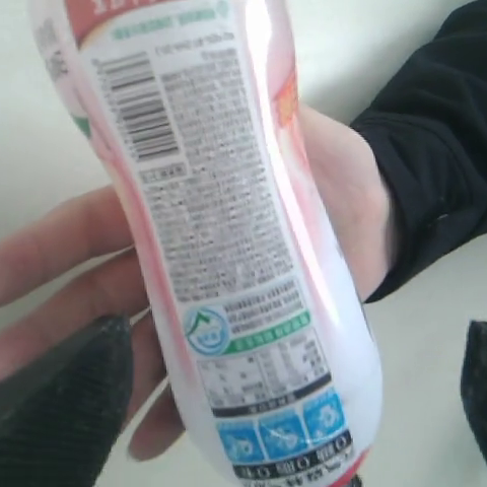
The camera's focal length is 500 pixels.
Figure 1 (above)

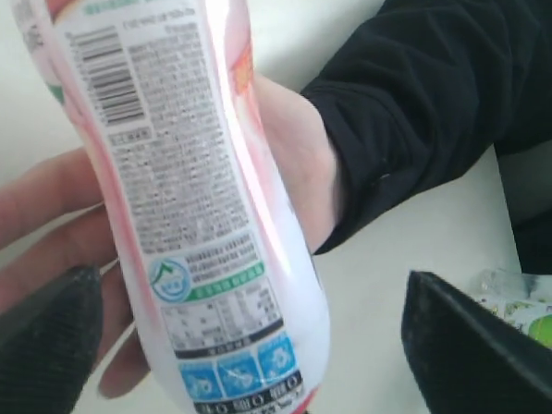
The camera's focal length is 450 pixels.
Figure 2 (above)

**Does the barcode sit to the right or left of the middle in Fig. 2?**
left

